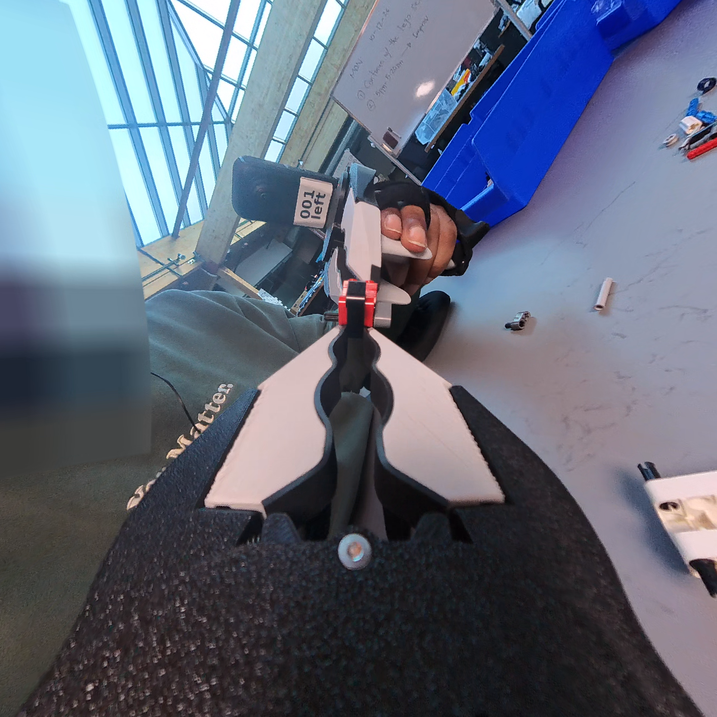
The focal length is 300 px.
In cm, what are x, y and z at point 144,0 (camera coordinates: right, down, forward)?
(-285.6, -477.4, 401.2)

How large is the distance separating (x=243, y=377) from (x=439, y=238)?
243mm

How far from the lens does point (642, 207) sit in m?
0.21

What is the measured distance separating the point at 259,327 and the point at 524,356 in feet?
1.06

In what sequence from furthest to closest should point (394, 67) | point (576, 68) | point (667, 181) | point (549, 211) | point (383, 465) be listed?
point (394, 67)
point (576, 68)
point (549, 211)
point (667, 181)
point (383, 465)

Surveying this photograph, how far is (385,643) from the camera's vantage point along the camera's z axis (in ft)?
0.14

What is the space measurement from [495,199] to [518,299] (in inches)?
6.87

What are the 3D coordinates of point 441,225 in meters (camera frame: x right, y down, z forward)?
(0.067, -0.107, 0.242)

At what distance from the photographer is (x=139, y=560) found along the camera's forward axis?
0.177ft

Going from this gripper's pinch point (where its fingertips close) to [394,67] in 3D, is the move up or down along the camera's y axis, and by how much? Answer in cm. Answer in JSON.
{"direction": "up", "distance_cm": 184.0}

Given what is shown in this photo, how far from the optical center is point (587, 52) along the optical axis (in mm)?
384

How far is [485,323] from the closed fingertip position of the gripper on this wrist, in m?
0.18

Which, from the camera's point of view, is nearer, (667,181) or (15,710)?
(15,710)

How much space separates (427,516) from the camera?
60mm

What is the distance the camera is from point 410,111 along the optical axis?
2036mm

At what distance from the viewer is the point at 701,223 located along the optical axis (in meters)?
0.16

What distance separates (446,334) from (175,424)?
0.940ft

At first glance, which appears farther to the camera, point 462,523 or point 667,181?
point 667,181

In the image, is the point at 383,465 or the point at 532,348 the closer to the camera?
the point at 383,465

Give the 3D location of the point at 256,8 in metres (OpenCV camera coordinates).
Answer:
(-1.559, -5.350, 4.592)

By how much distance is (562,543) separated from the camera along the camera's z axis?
0.06 meters

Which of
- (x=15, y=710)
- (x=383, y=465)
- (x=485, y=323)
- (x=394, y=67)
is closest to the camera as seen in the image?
(x=383, y=465)

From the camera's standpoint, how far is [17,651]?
0.16 metres

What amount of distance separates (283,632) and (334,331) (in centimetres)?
9.7

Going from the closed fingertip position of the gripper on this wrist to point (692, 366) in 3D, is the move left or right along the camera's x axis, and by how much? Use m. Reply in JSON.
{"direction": "right", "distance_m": 0.144}

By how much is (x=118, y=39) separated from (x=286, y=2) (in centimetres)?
227.8

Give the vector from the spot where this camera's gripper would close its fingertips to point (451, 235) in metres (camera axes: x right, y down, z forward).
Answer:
(0.075, -0.085, 0.089)
